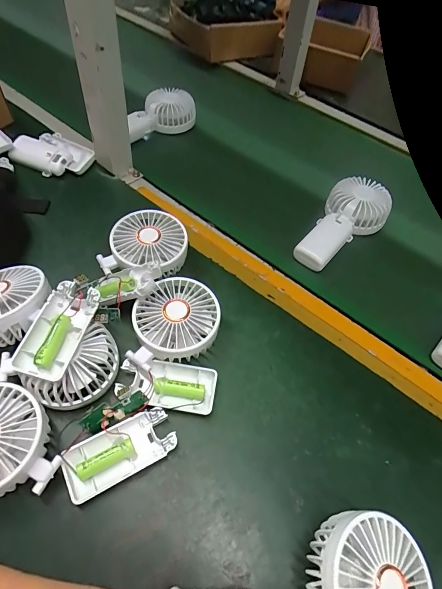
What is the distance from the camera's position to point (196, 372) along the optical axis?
0.361m

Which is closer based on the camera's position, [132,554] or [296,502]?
[132,554]

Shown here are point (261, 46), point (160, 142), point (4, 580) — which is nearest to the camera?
point (4, 580)

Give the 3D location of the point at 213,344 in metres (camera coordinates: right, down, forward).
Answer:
(-0.008, 0.054, 0.384)

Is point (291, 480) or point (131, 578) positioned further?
point (291, 480)

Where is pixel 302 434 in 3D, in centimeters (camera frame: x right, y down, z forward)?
(7.9, 13.5, 34.5)

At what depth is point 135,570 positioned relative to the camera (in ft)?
0.910

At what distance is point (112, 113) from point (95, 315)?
300 millimetres

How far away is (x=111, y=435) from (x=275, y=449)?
0.494 ft

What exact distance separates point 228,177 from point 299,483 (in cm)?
65.7

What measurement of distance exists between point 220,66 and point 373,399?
757 millimetres

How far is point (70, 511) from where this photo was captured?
301mm

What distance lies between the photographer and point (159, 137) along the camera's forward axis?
632 millimetres

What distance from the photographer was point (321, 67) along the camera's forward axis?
0.767m

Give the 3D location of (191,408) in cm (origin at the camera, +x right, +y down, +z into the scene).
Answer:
(-2.8, 10.8, 34.1)

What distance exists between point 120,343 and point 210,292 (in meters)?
0.113

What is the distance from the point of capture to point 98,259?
1.357 feet

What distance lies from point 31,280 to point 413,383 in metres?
0.410

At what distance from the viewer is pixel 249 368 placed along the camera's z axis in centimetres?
37.7

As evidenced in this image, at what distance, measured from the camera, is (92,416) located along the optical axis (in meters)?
0.327

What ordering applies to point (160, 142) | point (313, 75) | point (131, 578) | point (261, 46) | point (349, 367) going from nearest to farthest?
point (131, 578) → point (349, 367) → point (160, 142) → point (313, 75) → point (261, 46)

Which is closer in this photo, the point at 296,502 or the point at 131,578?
the point at 131,578

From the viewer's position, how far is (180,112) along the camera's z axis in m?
0.616
